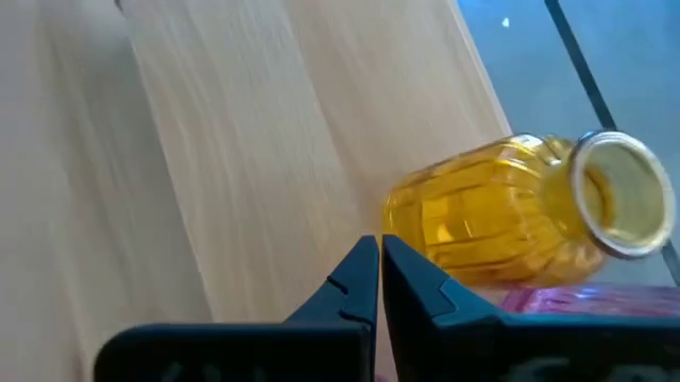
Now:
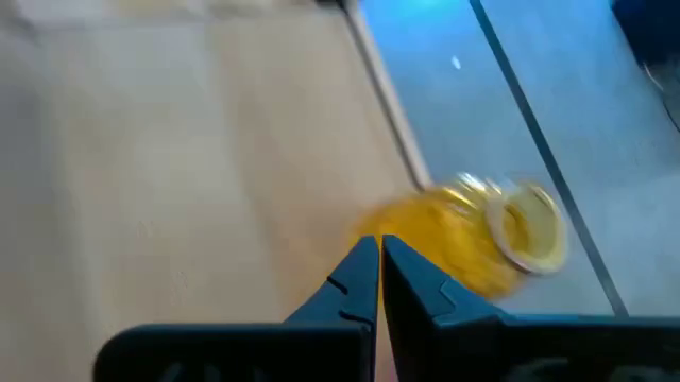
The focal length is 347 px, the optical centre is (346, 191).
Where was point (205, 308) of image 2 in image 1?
[305, 271]
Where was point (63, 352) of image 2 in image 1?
[167, 312]
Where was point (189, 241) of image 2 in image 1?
[285, 204]
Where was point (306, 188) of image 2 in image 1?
[397, 149]
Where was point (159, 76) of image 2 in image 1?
[245, 35]
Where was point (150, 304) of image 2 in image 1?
[252, 266]
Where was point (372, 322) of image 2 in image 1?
on the gripper
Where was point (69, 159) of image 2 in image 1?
[167, 122]
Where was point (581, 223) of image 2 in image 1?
hidden
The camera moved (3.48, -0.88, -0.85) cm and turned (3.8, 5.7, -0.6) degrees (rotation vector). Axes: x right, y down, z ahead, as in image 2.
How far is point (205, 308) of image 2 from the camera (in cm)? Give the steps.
In image 1: (305, 271)
Lens distortion: small
Without the rotation = (305, 271) rotated by (-3.8, -5.7, 0.6) degrees = (267, 297)
Parallax in x = 267 - 205 = 62 px
Pixels from centre = 267 - 346 = -79 px
Depth = (focal length · move right - pixels from centre · move ahead) / parallax = (347 · 3.48 - (-79) · (-0.85)) / 62 = (1207.56 - 67.15) / 62 = 1140.41 / 62 = 18.4 cm
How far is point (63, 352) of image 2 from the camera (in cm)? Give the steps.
In image 1: (167, 312)
Lens distortion: small
Without the rotation = (167, 312) rotated by (-3.8, -5.7, 0.6) degrees = (114, 345)
Parallax in x = 114 - 63 = 51 px
Pixels from centre = 114 - 346 = -232 px
Depth = (focal length · move right - pixels from centre · move ahead) / parallax = (347 · 3.48 - (-232) · (-0.85)) / 51 = (1207.56 - 197.2) / 51 = 1010.36 / 51 = 19.8 cm
